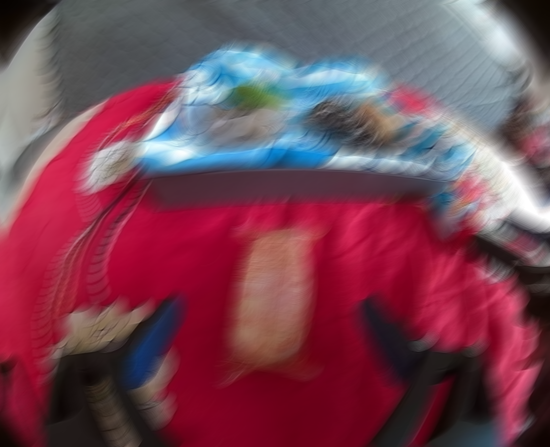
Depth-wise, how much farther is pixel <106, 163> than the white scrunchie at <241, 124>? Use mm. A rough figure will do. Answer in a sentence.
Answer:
It's 24 millimeters deeper.
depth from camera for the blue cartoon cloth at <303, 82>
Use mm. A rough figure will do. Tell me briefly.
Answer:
Somewhere near 246 millimeters.
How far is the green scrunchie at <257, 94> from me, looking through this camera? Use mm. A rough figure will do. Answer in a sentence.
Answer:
It's roughly 165 millimeters from the lens.
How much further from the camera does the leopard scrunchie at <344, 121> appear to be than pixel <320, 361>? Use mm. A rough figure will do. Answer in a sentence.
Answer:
The leopard scrunchie at <344, 121> is farther by 88 millimeters.
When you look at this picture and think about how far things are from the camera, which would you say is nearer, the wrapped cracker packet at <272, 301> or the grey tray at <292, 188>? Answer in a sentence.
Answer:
The wrapped cracker packet is closer.
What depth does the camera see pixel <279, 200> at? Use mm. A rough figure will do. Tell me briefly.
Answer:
173 millimeters, roughly.
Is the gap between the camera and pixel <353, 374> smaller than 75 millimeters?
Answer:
No
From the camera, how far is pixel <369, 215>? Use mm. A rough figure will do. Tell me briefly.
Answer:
166 millimeters.
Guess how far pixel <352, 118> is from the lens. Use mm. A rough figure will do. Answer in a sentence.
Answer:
The camera is 185 millimeters from pixel <352, 118>.
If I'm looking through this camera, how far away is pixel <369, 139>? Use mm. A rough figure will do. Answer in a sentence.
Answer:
That's 189 millimeters.
